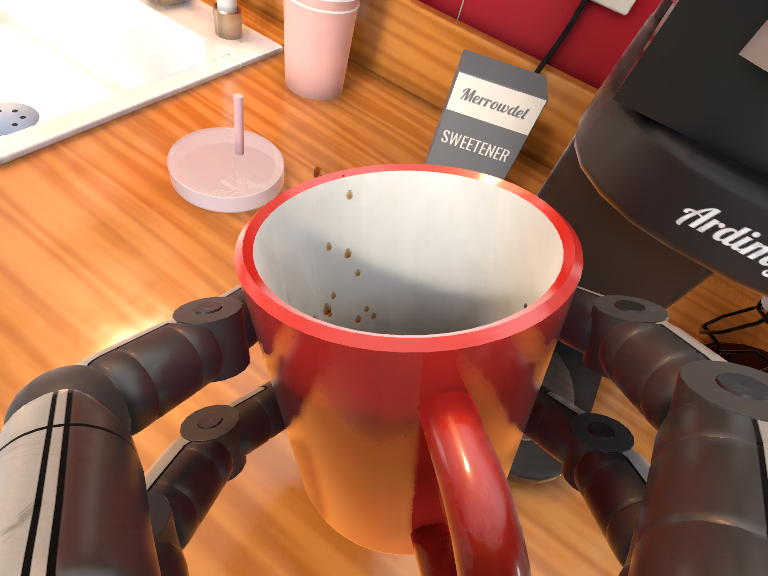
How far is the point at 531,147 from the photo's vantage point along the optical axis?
53.1cm

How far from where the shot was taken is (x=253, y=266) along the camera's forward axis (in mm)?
91

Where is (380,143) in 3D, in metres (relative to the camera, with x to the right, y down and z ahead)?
(-0.004, -0.168, 0.493)

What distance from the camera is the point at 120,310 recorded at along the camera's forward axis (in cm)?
30.4

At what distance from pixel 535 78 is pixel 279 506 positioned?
353 millimetres

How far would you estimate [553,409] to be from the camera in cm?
12.5

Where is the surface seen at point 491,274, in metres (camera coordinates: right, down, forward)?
(0.034, -0.004, 0.135)

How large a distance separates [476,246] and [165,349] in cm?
9.3

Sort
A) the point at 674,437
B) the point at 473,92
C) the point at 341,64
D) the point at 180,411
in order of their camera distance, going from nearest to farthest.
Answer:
the point at 674,437
the point at 180,411
the point at 473,92
the point at 341,64

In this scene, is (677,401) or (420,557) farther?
(420,557)

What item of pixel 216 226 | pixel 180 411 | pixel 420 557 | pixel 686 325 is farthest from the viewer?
pixel 686 325

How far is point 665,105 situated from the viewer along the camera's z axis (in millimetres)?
129

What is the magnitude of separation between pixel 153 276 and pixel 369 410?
302mm

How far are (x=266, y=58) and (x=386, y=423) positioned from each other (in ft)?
1.934

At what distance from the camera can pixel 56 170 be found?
1.207ft

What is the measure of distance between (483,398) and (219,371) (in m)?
0.060

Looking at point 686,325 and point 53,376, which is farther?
point 686,325

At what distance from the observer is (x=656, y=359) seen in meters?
0.082

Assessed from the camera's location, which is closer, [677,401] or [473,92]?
[677,401]

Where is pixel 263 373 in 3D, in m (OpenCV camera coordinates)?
(-0.085, 0.060, 0.299)

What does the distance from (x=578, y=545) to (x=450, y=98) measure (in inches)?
12.85

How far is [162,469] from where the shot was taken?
4.08 inches

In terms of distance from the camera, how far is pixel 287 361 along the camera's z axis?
85 mm
